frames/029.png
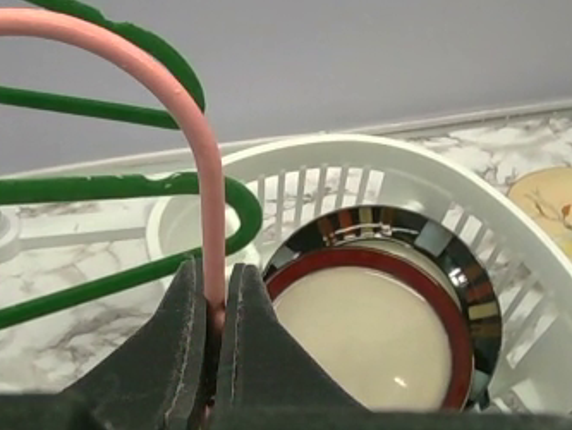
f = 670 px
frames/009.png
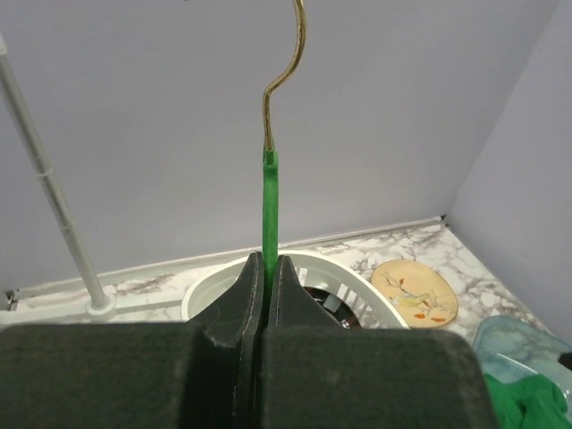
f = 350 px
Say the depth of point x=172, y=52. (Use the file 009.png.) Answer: 55.6 cm
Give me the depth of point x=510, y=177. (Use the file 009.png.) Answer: 89.8 cm
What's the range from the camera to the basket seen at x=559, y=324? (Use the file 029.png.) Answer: 60.3 cm
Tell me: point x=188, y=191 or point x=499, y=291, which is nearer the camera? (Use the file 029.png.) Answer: point x=188, y=191
